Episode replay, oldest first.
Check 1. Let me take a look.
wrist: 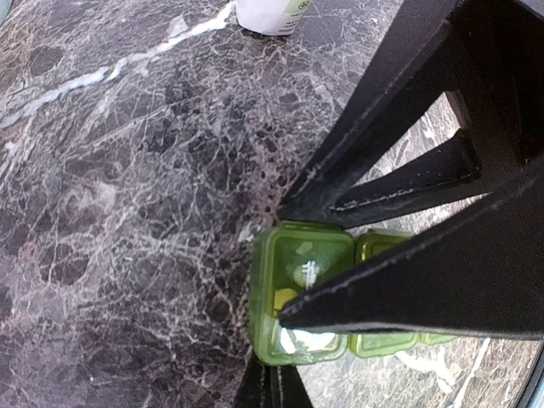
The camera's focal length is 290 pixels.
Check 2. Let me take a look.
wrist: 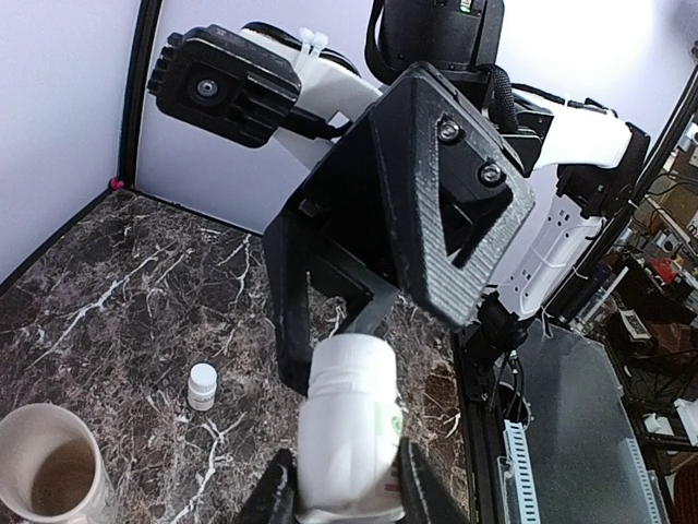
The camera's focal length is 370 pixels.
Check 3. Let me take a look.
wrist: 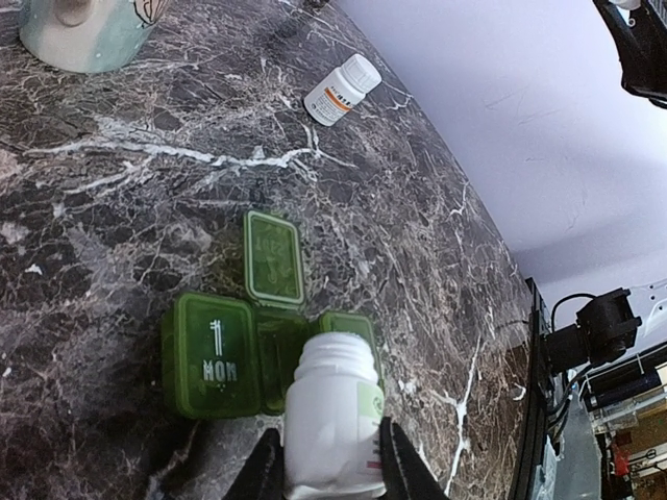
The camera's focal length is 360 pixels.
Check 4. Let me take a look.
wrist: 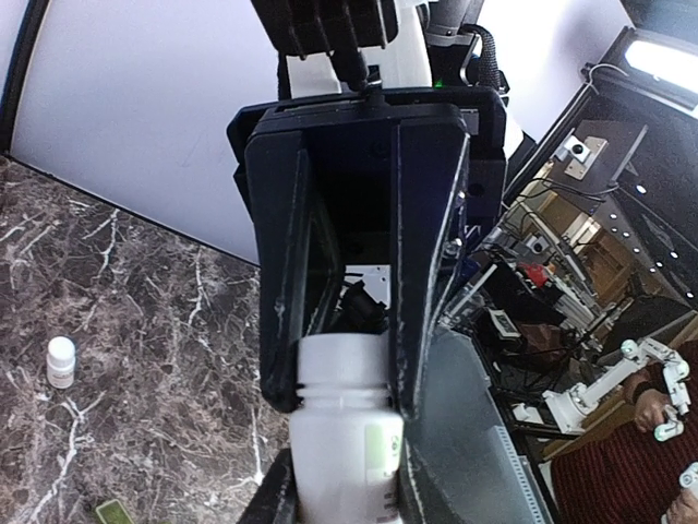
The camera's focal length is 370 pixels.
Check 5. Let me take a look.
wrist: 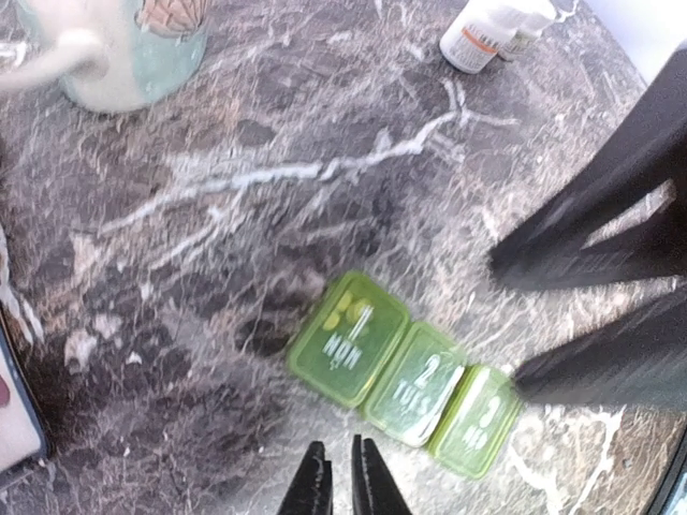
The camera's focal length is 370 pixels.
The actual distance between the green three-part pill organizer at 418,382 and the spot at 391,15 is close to 20.6 cm.
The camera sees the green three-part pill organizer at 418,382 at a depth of 11.8 cm.
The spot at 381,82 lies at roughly 17.5 cm from the camera.
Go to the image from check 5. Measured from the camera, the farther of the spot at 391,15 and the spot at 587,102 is the spot at 587,102.
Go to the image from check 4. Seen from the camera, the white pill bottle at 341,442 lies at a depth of 7.5 cm.
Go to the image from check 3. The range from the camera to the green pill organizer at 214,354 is 10.4 cm.
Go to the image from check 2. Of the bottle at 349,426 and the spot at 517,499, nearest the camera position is the bottle at 349,426.
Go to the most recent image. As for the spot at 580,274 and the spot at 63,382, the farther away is the spot at 63,382.
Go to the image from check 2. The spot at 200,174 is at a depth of 70.0 cm.
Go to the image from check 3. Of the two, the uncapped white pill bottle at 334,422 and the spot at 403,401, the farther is the spot at 403,401.
